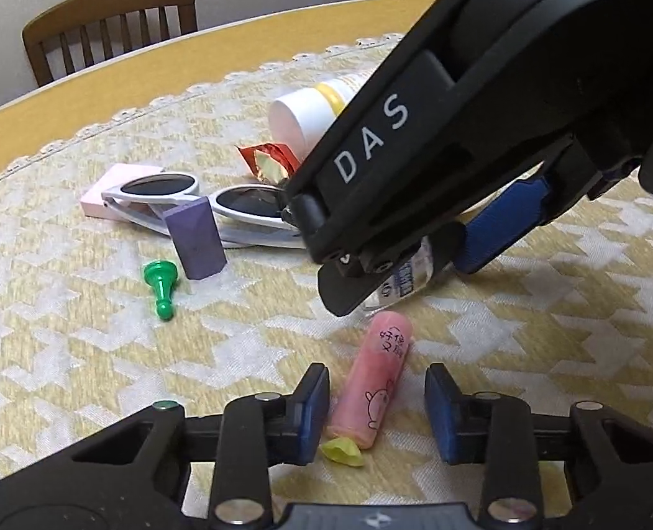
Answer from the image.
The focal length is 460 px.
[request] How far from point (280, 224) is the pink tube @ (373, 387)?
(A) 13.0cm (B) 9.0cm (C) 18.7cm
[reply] B
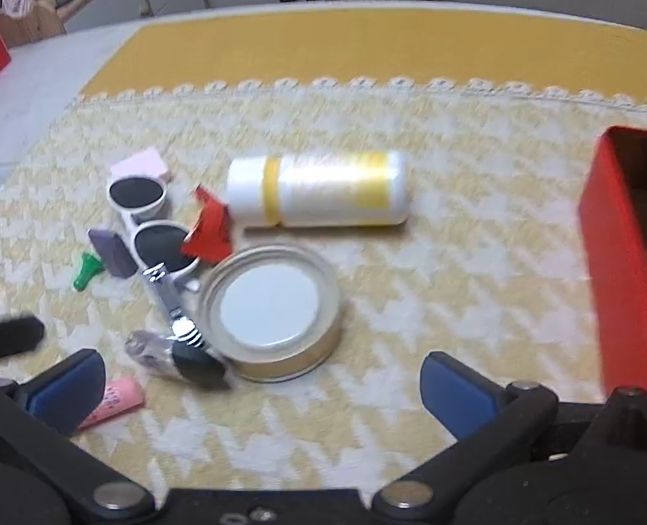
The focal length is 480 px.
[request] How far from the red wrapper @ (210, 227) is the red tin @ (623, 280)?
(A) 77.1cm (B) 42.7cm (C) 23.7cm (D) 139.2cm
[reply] C
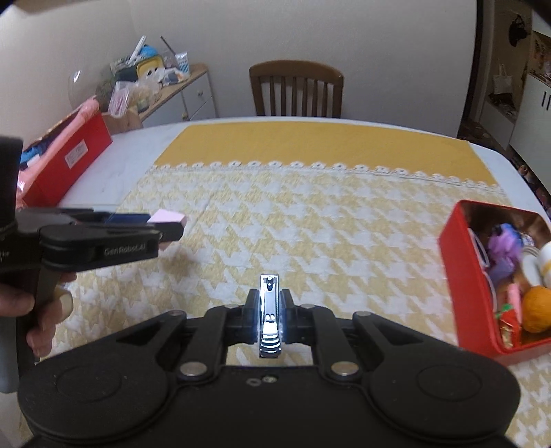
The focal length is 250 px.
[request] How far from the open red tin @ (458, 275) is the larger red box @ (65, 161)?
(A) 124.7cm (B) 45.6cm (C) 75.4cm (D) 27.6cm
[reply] C
